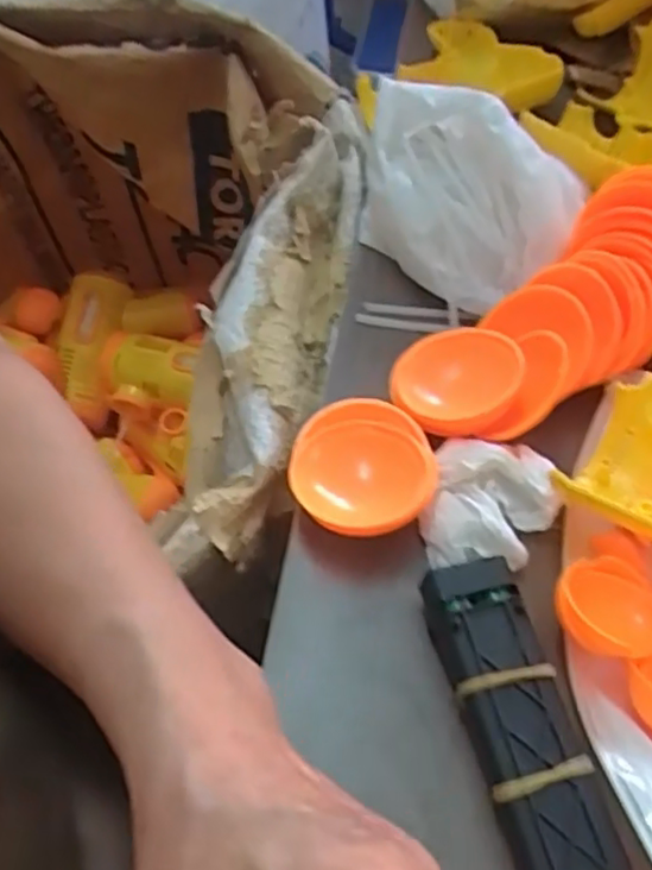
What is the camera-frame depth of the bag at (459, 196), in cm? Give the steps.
Edges: (472, 88), (472, 313)
Actual size across the line of sight ≈ 11.7 cm
Size in pixels = 313 - 88 = 225 px
Focal length ≈ 770 px
Distance from the camera = focal length * actual size / size in pixels = 770 * 11.7 / 225 = 40.0 cm
